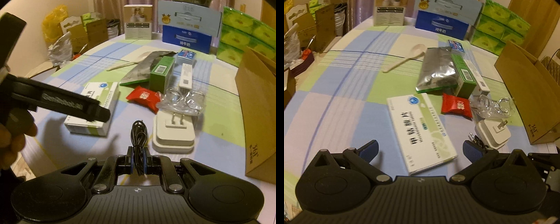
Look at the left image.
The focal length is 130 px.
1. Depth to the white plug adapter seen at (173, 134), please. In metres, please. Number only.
0.168
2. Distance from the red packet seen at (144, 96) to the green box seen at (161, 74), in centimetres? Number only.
5.2
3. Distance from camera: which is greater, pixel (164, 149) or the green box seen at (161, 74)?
green box seen at (161, 74)
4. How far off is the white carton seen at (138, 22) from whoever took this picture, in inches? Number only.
18.7
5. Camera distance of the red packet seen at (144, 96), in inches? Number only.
9.2
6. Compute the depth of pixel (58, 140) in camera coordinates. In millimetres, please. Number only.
196
